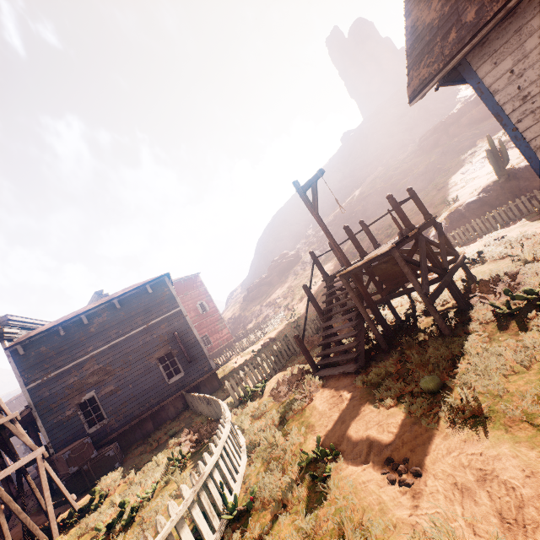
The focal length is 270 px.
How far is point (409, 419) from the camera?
14.0 feet

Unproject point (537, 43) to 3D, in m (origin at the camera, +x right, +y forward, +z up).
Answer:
(4.52, 4.57, 3.84)

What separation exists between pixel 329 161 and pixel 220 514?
7783cm

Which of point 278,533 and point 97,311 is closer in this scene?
point 278,533

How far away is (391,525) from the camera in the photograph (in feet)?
9.50

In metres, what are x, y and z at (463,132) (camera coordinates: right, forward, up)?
(24.97, 34.81, 17.79)

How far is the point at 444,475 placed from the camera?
310 centimetres

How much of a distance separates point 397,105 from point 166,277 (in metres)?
69.4

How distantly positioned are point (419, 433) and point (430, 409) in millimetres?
528

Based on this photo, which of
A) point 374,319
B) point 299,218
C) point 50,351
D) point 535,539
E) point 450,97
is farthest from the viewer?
point 299,218

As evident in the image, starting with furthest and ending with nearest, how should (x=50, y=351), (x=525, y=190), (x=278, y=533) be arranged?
(x=525, y=190), (x=50, y=351), (x=278, y=533)

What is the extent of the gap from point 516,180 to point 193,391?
854 inches

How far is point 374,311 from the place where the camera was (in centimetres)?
791

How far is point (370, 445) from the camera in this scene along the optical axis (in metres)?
4.27

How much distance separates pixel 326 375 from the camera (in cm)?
784

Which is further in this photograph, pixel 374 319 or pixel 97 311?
pixel 97 311

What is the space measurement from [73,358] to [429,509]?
15.9 m

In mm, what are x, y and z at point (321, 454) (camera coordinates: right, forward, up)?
(800, 4164, -2843)

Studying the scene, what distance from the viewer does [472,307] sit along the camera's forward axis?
22.4 feet

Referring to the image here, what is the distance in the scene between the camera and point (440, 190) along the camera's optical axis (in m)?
26.1

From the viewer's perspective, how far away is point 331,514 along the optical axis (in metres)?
3.43

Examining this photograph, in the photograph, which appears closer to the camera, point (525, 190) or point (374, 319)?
point (374, 319)

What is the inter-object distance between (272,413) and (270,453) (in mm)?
1611
